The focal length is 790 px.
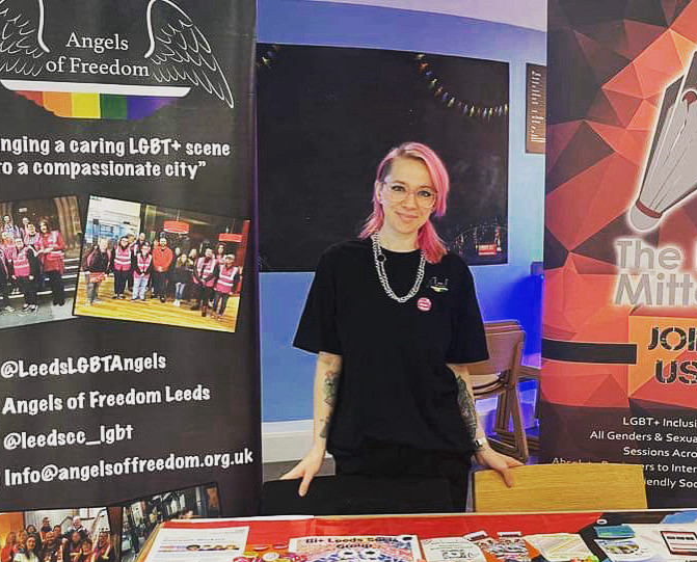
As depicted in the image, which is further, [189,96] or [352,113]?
[352,113]

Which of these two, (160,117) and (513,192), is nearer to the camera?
(160,117)

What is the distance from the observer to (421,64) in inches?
190

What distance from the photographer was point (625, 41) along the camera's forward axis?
7.71ft

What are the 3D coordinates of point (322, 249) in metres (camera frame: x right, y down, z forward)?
(-0.15, -0.18, 4.71)

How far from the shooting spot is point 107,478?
6.87ft

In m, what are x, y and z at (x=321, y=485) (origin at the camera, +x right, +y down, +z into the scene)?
(-0.07, 0.53, 2.04)

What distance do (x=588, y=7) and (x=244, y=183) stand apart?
1171mm

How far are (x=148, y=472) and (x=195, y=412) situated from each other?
198mm

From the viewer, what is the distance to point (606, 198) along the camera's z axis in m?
2.39

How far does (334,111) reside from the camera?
182 inches

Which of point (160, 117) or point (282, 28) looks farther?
point (282, 28)

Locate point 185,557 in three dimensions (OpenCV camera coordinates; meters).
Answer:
(-0.32, 0.54, 1.56)

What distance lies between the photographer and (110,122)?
2.05 metres

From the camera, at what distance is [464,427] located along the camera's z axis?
213cm

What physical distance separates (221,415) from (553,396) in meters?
1.04

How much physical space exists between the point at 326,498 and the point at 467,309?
0.64m

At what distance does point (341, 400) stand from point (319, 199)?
2617 millimetres

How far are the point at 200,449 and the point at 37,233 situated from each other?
0.70 m

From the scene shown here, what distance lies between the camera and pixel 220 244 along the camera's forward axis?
213 centimetres

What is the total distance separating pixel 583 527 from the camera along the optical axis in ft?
5.48
